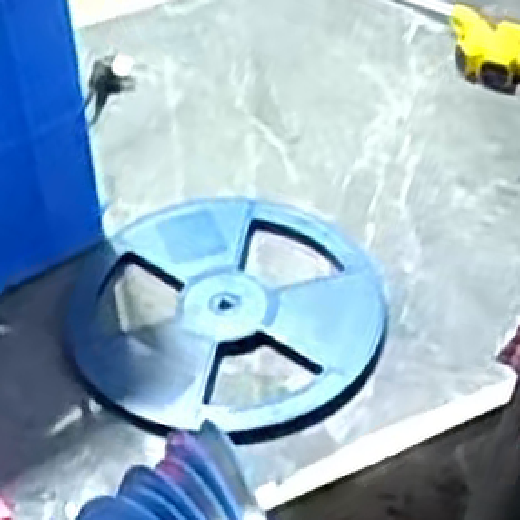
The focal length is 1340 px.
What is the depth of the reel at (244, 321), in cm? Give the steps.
Opposite edges: (65, 317), (388, 317)
True size ≈ 33.1 cm
Size in pixels = 388 − 65 = 323 px
Depth = focal length × true size / size in pixels = 1340 × 33.1 / 323 = 137.3 cm
